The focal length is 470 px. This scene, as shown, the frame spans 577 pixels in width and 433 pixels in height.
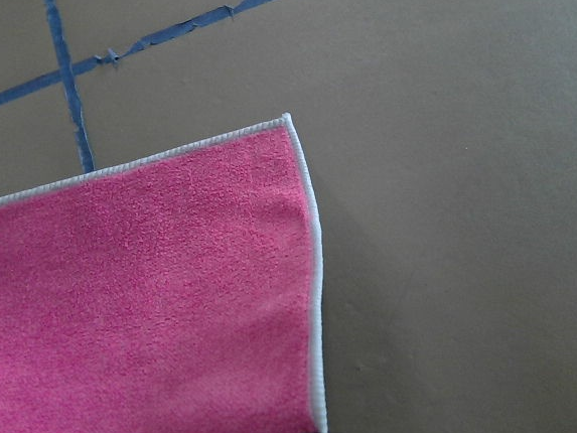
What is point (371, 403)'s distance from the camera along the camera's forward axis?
26.9cm

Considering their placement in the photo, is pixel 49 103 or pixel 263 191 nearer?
pixel 263 191

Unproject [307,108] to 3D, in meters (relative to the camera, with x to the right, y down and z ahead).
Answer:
(0.013, -0.073, 0.312)

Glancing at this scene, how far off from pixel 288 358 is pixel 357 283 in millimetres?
70

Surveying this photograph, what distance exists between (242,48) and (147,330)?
0.656 ft

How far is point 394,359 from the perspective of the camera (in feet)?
0.89

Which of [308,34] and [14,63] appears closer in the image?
[308,34]

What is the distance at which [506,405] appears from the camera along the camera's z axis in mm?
261

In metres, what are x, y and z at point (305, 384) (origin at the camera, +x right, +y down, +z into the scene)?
(0.008, 0.082, 0.228)

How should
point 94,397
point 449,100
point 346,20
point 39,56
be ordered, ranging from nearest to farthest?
point 94,397 < point 449,100 < point 346,20 < point 39,56

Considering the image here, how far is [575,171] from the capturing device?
284mm

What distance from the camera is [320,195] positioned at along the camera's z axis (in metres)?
0.30

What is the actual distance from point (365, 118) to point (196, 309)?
6.37 inches

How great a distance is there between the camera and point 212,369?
0.26 m

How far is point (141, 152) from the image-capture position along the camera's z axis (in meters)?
0.32

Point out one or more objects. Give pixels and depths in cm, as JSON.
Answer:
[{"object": "towel", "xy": [142, 305], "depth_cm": 28.4}]

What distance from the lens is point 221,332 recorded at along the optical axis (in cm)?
26.8

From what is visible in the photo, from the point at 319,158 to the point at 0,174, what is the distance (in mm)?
226
